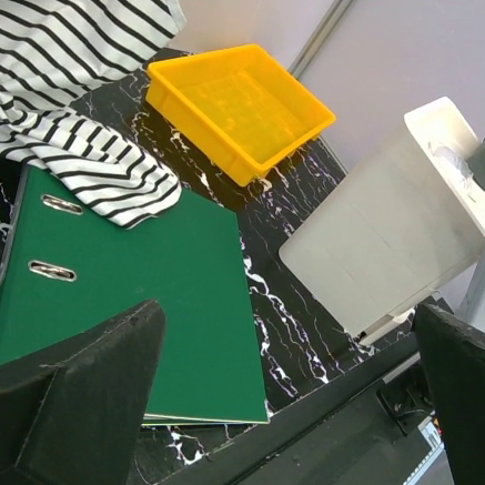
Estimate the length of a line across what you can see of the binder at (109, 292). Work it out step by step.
Actual size ≈ 28.4 cm
Endpoints: (2, 269), (254, 325)
Size in pixels = √((254 − 2)² + (325 − 269)²) = 258 px
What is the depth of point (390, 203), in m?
0.560
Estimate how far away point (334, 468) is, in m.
0.505
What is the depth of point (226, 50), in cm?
85.8
